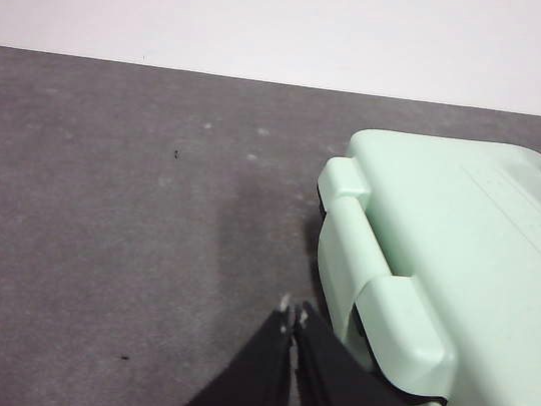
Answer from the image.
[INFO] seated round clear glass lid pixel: not in this picture
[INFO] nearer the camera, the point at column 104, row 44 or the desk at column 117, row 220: the desk at column 117, row 220
